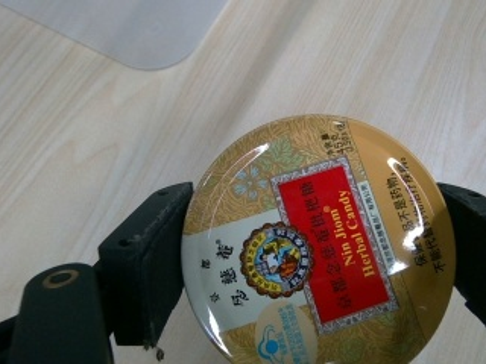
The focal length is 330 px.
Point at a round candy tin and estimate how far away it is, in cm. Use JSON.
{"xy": [318, 254], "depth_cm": 7.8}
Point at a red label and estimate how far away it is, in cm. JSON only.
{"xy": [318, 199], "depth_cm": 8.0}
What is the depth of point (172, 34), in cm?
19.0
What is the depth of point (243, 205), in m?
0.079
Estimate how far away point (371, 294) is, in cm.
7.8
